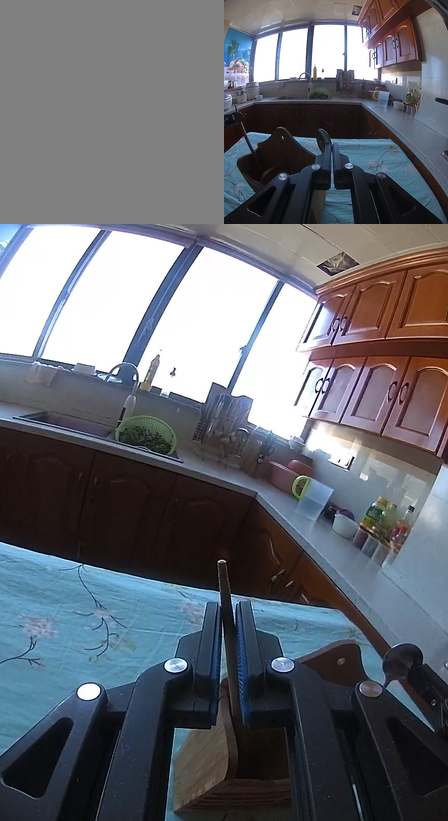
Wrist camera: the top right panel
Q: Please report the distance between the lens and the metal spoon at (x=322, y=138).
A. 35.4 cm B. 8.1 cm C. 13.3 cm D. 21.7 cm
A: C. 13.3 cm
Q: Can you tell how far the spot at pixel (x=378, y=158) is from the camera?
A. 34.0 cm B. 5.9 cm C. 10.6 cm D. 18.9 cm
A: A. 34.0 cm
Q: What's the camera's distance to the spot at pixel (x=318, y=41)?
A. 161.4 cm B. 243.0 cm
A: A. 161.4 cm
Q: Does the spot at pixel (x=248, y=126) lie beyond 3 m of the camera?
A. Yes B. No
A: B. No
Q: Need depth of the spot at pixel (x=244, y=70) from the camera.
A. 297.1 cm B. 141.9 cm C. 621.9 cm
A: B. 141.9 cm
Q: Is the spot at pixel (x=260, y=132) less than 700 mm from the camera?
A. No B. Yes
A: A. No
